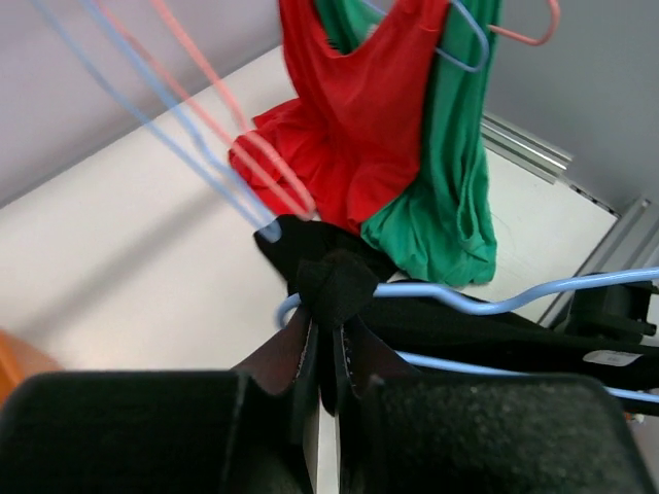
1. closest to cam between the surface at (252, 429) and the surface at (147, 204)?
The surface at (252, 429), it seems.
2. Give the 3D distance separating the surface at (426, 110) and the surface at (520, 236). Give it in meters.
That's roughly 0.300 m.
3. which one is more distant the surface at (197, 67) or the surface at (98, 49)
The surface at (197, 67).
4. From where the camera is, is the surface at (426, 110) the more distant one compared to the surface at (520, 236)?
nope
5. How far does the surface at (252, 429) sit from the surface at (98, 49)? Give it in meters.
About 0.749 m, straight-line.
